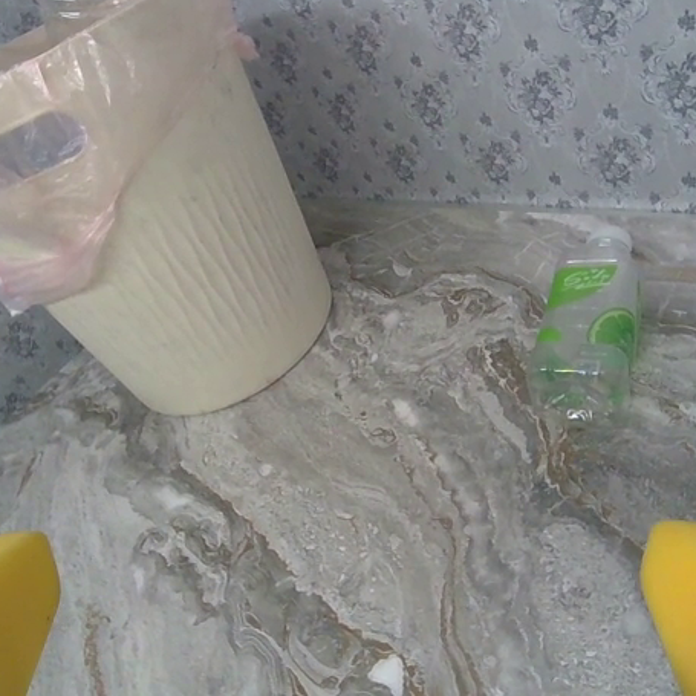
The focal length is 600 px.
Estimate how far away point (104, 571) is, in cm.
43.7
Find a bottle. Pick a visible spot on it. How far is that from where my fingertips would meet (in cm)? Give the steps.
Where the fingertips would meet: at (349, 555), depth ≈ 9.3 cm
Bottle: at (583, 352), depth ≈ 35.0 cm
Ahead = object depth − fingertip depth = 35.0 − 9.3 = 25.7 cm
Right of the fingertips ≈ 14.0 cm
Down from the fingertips ≈ -2.2 cm
Distance = √(ahead² + right² + down²) = √(25.7² + 14.0² + (-2.2)²) = 29.3 cm
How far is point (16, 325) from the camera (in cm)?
70.4
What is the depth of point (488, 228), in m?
0.575
